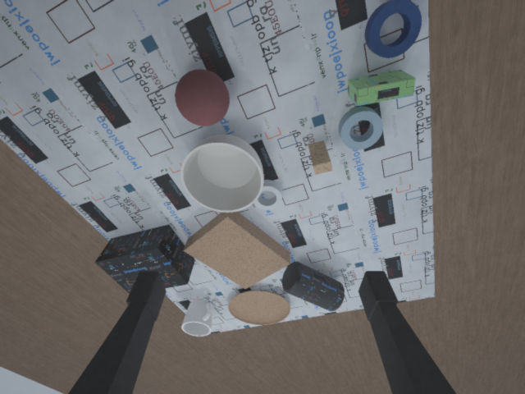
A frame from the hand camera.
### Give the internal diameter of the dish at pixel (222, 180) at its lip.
11.2 cm

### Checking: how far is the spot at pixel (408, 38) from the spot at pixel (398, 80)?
4.8 cm

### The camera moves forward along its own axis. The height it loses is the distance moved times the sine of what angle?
53 deg

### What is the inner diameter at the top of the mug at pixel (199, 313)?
6.5 cm

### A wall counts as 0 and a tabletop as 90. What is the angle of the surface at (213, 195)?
12 deg

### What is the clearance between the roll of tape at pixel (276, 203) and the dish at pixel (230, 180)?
0.5 cm

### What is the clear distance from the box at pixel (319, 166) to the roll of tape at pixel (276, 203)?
7.5 cm

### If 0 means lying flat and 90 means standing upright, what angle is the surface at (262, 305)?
0 deg

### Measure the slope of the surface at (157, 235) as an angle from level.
90 deg

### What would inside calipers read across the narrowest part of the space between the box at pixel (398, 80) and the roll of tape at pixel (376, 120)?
1.9 cm

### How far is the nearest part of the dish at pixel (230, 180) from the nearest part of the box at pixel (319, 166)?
7.0 cm

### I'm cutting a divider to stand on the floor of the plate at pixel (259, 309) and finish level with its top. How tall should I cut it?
1.0 cm

